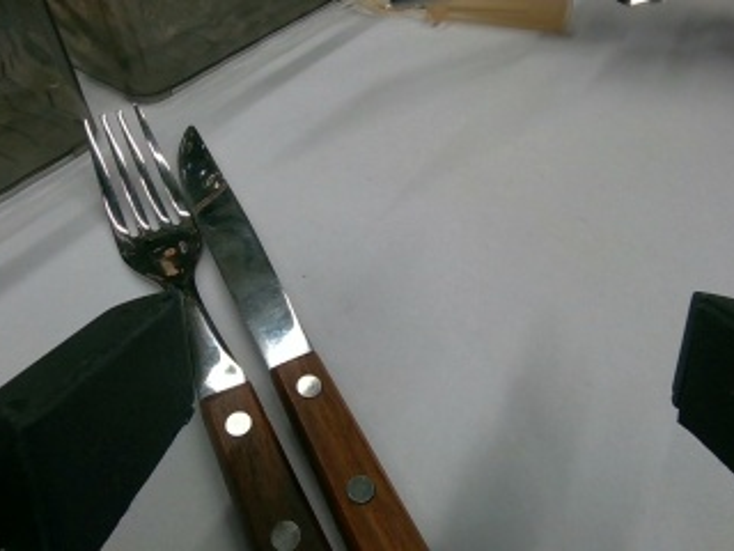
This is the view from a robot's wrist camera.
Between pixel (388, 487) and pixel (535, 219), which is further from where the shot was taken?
Pixel (535, 219).
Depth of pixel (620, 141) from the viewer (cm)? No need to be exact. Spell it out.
Twenty-two centimetres.
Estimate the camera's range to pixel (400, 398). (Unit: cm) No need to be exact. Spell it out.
Thirteen centimetres.
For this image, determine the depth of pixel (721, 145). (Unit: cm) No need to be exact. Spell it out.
Twenty-two centimetres.
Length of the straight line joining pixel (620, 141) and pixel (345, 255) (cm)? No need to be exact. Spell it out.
Fourteen centimetres.
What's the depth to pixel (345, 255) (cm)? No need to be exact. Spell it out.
Sixteen centimetres.
